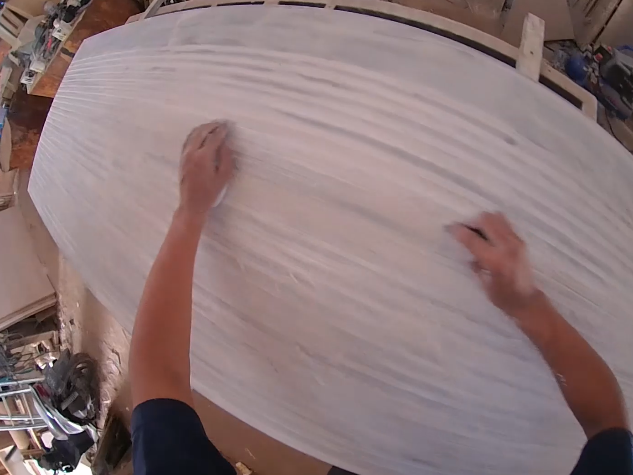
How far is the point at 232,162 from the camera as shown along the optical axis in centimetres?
40.2

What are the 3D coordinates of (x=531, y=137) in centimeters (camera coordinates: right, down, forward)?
(29.7, -15.0, 29.3)

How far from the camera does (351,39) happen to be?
0.36 meters

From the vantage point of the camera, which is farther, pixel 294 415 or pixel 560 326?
pixel 294 415

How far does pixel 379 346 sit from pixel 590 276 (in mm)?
342

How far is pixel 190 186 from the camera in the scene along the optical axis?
36.2 centimetres

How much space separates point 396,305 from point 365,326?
5.0 cm

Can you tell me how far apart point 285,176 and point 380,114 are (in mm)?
156

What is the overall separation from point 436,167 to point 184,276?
13.81 inches

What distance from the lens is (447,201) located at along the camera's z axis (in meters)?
0.33

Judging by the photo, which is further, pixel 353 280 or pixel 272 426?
pixel 272 426

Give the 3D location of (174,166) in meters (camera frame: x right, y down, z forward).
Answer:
(-0.261, -0.129, 0.452)

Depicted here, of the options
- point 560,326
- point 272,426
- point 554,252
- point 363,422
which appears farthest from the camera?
point 272,426

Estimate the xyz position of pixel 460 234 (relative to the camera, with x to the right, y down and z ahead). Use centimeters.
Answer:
(16.6, -0.4, 29.6)

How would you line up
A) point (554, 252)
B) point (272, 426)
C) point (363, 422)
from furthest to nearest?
point (272, 426)
point (363, 422)
point (554, 252)

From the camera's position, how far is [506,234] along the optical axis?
0.25 m

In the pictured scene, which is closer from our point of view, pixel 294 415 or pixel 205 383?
pixel 294 415

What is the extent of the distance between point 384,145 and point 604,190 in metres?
0.36

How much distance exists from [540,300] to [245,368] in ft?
1.42

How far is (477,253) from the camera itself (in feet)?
0.89

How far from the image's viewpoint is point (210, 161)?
37.1cm

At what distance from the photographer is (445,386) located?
1.071 feet

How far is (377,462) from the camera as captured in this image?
1.161 ft
